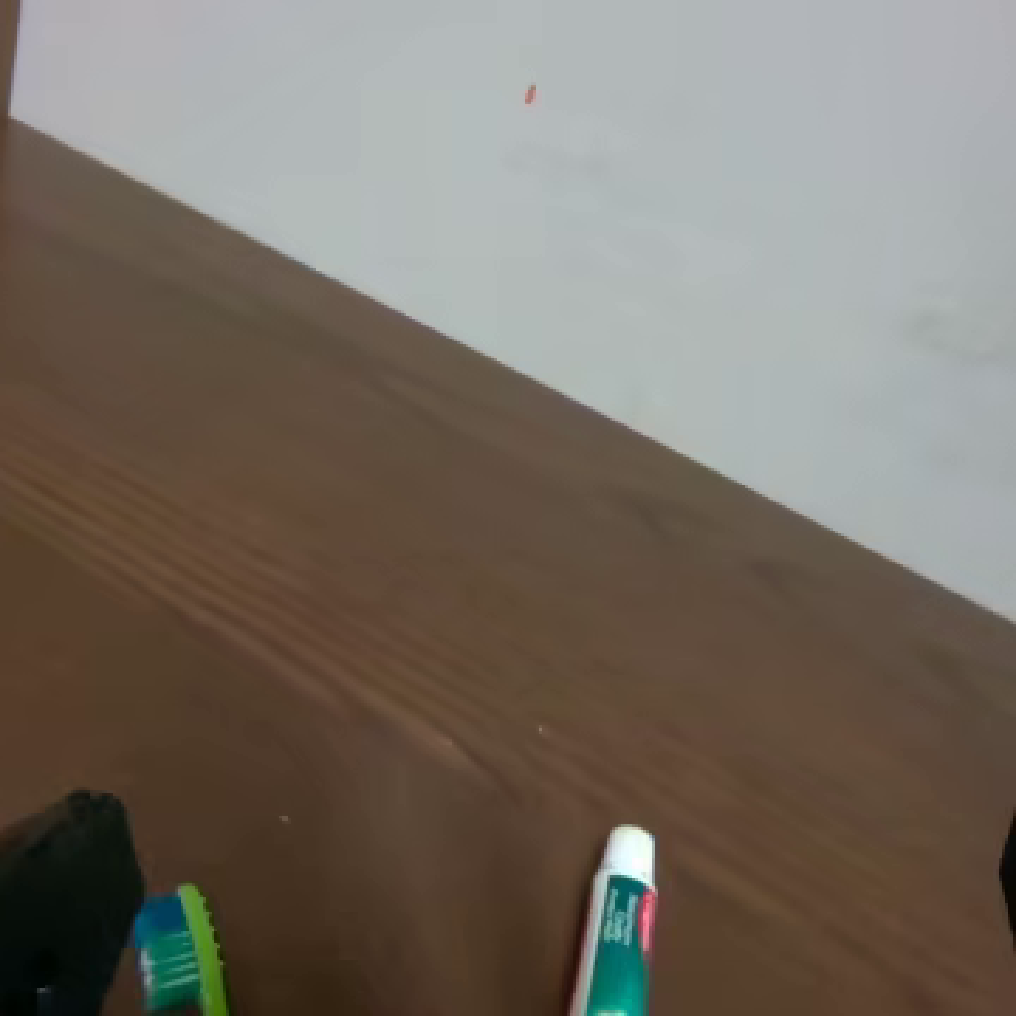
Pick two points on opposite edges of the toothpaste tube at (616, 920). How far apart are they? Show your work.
Actual size ~ 2.2 cm
Edges: (584, 918), (654, 924)
Apparent size = sqrt((654 - 584)**2 + (924 - 918)**2) = 70 px
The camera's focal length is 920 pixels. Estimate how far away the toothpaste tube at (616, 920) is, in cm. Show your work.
Depth = focal length * actual size / apparent size = 920 * 2.2 / 70 = 28.9 cm
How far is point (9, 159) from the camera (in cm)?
59.7
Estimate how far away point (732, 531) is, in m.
0.566
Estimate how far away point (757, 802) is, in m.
0.375
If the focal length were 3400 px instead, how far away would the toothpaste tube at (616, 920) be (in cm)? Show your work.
Depth = focal length * actual size / apparent size = 3400 * 2.2 / 70 = 106.9 cm
